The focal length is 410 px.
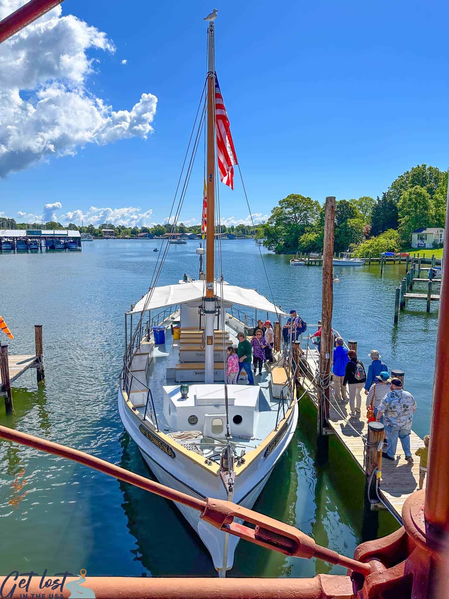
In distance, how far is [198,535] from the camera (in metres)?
8.84

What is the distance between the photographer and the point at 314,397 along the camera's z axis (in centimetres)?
1441

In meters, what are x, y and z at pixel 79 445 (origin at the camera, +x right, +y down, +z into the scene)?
(-4.76, 4.77, 13.47)

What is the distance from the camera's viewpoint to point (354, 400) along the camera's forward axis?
464 inches

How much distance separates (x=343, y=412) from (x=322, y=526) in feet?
11.2

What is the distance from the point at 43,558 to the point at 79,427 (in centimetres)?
628

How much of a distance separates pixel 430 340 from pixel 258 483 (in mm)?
22888

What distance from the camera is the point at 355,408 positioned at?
11.8 metres

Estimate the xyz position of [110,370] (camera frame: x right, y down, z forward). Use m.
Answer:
(-5.80, 3.61, 20.86)

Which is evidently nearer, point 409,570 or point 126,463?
point 409,570

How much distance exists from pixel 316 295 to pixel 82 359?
3164cm

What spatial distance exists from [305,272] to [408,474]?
6582cm

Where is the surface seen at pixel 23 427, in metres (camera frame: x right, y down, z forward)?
(-7.26, 4.62, 14.89)

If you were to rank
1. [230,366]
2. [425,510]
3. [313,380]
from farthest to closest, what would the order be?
[313,380] → [230,366] → [425,510]

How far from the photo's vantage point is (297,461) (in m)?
12.5

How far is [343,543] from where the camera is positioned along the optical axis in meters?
9.27

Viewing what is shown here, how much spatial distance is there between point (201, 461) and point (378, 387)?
4442 millimetres

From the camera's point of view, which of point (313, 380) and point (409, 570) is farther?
point (313, 380)

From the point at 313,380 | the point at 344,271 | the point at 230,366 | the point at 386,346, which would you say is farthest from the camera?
the point at 344,271

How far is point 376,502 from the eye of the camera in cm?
868

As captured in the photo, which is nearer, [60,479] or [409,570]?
[409,570]

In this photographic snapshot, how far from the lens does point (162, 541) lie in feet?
30.1

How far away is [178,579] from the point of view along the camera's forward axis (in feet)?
4.77
